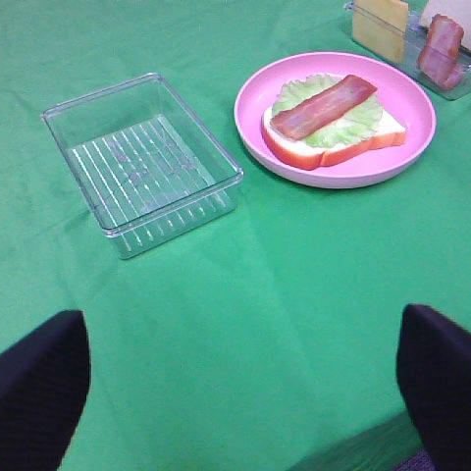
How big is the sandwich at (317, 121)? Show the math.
Physical size ≈ 13.1 cm
Opposite edges: (262, 138), (379, 102)
Apparent size = √((379 − 262)² + (138 − 102)²) = 122 px
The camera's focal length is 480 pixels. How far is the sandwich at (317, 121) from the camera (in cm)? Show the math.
Distance = focal length × physical size ÷ apparent size = 480 × 13.1 ÷ 122 = 51.5 cm
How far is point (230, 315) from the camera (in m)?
0.396
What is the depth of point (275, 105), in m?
0.530
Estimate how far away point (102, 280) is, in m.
0.421
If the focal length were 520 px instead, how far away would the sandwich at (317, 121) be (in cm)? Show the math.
Distance = focal length × physical size ÷ apparent size = 520 × 13.1 ÷ 122 = 55.8 cm
